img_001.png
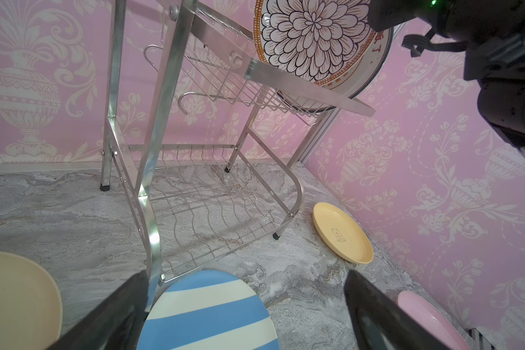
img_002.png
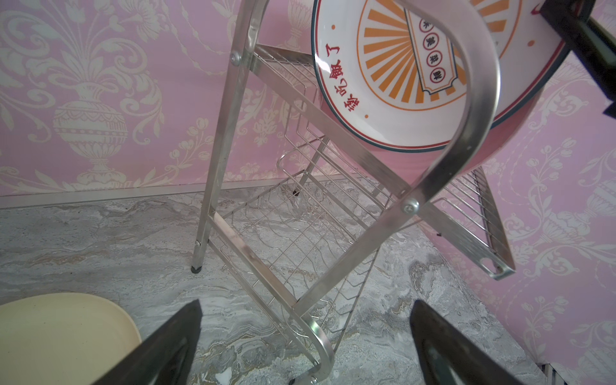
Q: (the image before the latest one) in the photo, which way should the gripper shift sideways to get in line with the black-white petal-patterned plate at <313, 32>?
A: Right
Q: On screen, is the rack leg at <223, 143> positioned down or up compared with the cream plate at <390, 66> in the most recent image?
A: Down
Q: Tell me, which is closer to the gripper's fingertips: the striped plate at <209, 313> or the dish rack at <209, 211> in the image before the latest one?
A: The striped plate
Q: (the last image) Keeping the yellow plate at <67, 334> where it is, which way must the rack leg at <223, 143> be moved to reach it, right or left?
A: Left
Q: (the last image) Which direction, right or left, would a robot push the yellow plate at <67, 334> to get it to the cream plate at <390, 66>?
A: Right
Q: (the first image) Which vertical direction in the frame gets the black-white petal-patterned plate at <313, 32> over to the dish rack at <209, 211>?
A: Down
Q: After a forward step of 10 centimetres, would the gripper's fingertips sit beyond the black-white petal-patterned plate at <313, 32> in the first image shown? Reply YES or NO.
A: NO
